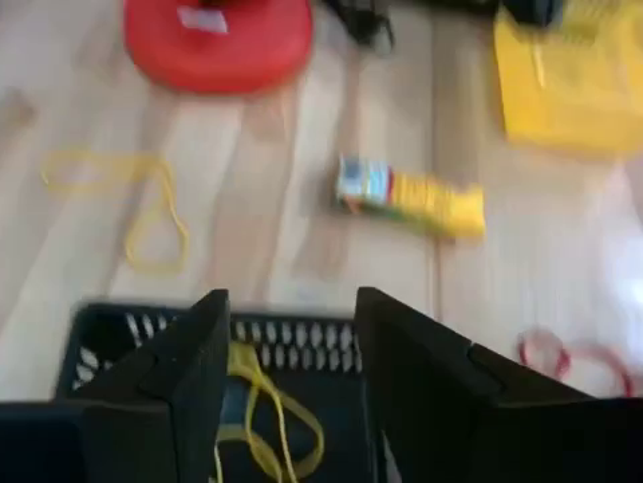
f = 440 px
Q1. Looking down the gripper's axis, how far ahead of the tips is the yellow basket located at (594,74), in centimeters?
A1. 29.2cm

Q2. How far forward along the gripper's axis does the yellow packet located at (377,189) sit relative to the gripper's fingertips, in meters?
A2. 0.165m

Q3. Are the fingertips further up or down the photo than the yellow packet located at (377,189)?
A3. Down

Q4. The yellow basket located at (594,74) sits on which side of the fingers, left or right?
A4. Right

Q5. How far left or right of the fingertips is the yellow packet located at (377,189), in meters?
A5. Right: 0.060m

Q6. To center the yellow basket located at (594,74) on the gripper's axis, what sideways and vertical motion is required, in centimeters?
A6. Right: 26.8cm; up: 5.7cm

